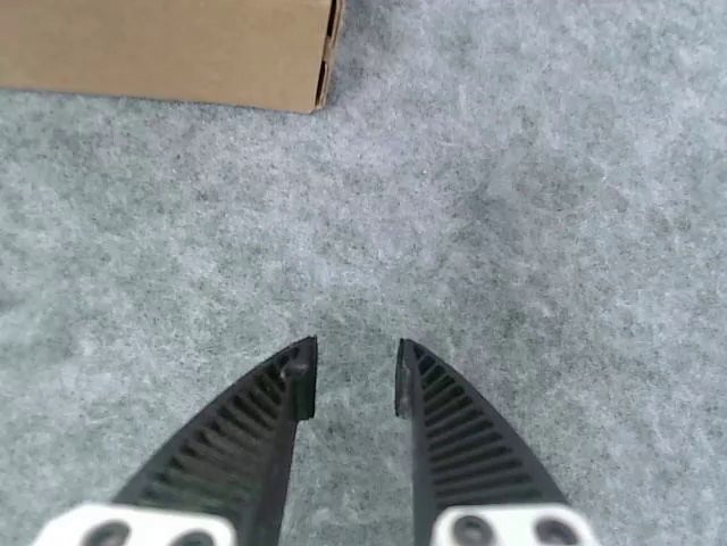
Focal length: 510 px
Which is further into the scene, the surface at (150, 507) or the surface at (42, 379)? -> surface at (42, 379)
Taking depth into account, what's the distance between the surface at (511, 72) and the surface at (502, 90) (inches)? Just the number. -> 0.3
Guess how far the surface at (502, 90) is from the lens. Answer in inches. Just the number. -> 7.0
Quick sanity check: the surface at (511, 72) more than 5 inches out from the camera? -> yep
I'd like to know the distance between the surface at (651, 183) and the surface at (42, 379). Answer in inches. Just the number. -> 7.9
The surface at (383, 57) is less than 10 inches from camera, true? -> yep
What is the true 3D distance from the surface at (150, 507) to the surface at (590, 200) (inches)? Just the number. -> 6.1
